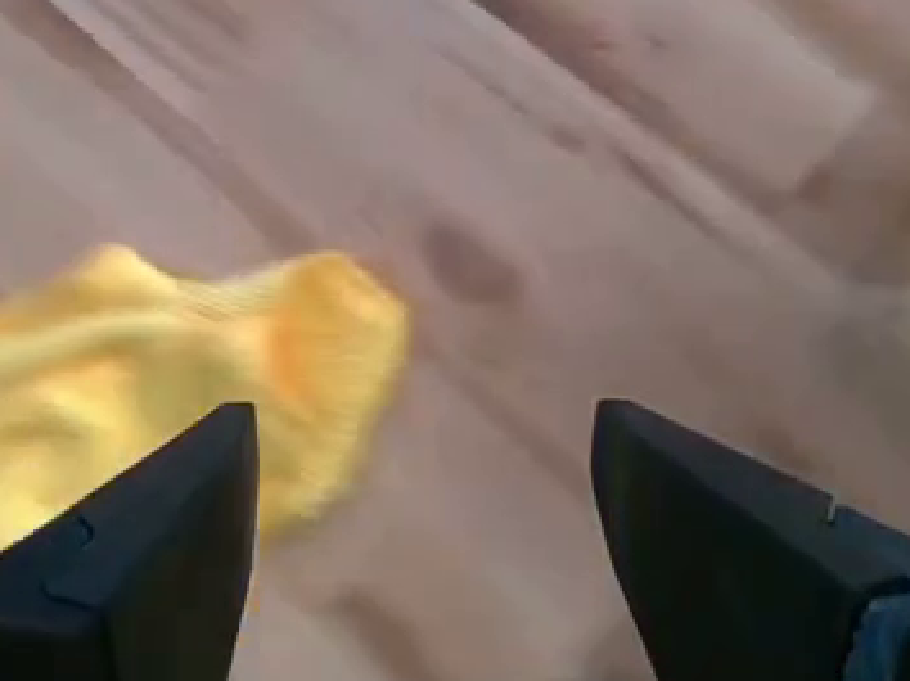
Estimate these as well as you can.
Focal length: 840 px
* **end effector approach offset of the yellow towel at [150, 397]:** 5.3 in
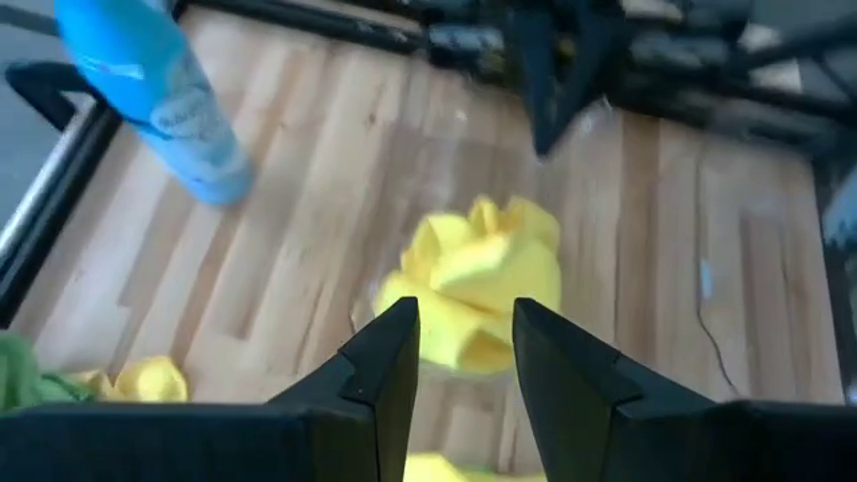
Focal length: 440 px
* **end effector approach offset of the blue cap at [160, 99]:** 7.0 in
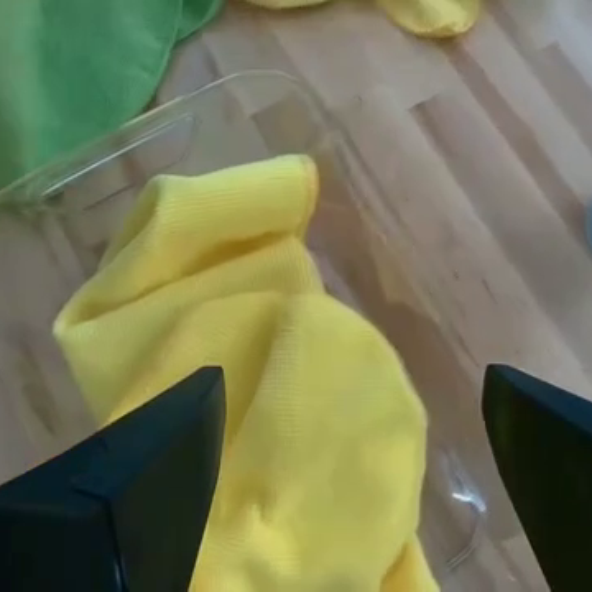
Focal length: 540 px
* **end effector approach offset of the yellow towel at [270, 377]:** 3.6 in
